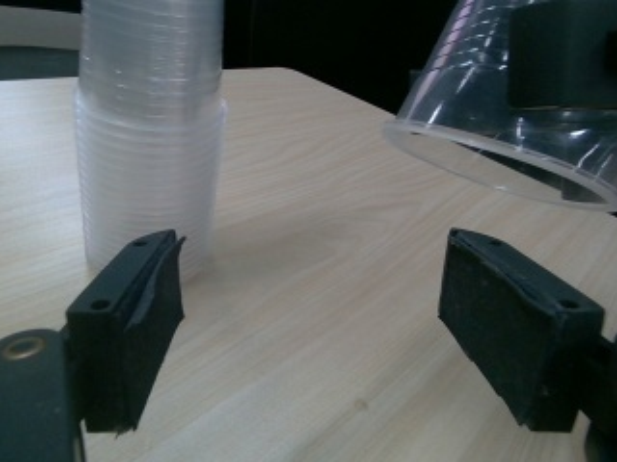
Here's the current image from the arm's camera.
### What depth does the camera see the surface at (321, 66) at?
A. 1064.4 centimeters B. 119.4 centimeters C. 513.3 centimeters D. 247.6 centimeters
B. 119.4 centimeters

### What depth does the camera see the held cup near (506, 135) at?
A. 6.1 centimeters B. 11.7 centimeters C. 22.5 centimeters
B. 11.7 centimeters

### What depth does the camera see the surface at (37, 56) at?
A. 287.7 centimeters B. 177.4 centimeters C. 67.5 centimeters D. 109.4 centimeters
D. 109.4 centimeters

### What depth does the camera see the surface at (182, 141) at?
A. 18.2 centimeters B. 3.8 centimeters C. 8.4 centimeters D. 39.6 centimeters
A. 18.2 centimeters

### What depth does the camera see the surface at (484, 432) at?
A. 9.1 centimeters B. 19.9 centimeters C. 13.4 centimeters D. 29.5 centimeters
B. 19.9 centimeters

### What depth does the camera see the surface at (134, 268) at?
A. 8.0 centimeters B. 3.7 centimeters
A. 8.0 centimeters

